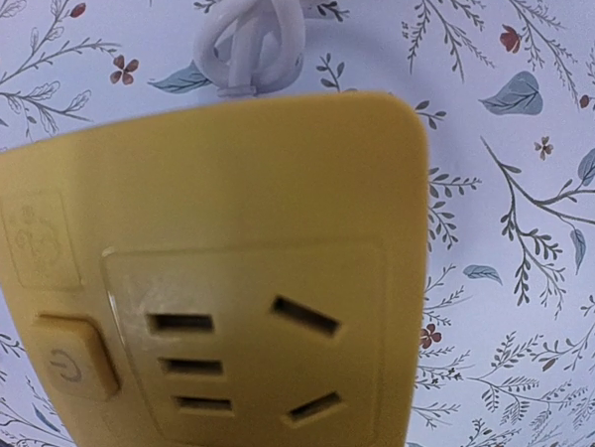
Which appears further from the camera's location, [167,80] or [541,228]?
[541,228]

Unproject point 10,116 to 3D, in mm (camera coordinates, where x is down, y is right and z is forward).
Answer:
(-49, -131, 110)

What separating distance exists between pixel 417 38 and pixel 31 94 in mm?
162

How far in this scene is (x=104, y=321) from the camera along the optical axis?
0.114 ft

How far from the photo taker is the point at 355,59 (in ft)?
0.366

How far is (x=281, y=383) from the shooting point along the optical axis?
1.44 inches

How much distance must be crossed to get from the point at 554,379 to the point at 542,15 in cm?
21.3

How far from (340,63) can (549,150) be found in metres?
0.102

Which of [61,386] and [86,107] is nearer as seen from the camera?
[61,386]

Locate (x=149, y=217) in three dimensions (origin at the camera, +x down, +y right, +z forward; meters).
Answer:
(-0.001, -0.015, 0.032)

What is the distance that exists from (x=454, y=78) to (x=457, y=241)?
0.066 metres

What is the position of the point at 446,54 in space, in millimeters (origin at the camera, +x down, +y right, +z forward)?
(-65, 58, 111)

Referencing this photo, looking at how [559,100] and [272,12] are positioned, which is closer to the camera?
[272,12]

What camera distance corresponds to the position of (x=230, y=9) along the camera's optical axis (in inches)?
3.34

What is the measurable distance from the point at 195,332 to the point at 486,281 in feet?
0.470

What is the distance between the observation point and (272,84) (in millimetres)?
107

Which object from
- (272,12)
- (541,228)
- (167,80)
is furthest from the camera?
(541,228)

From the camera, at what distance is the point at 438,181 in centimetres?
12.5

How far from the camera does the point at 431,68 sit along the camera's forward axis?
11.3 centimetres

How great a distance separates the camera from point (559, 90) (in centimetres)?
11.4

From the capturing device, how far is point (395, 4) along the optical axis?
0.105 metres

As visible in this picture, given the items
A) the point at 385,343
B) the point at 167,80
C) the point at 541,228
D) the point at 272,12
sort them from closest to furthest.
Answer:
the point at 385,343 < the point at 272,12 < the point at 167,80 < the point at 541,228
